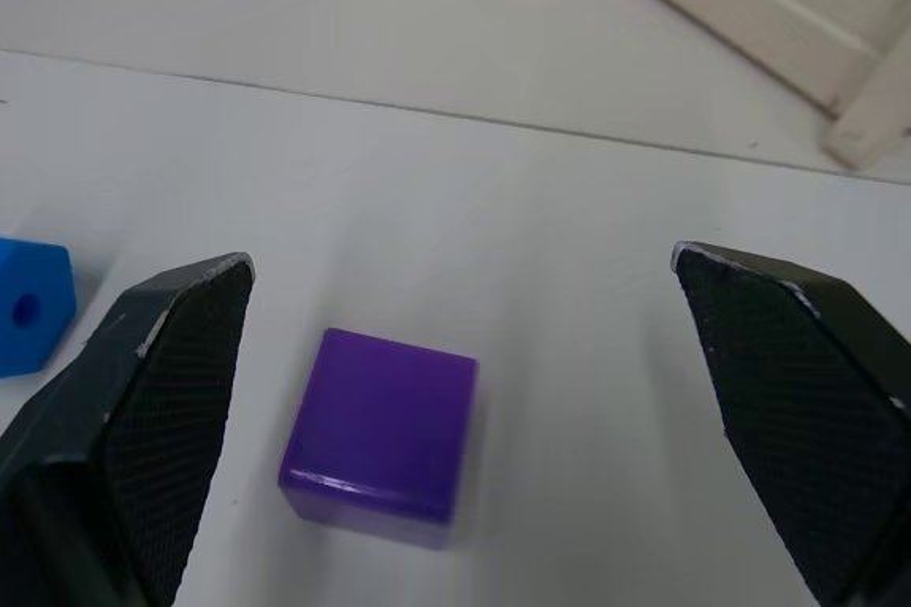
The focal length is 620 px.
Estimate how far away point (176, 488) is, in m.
0.07
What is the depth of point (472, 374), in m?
0.11
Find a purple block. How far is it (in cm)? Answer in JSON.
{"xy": [374, 457], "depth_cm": 9.7}
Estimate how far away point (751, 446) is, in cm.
8.0
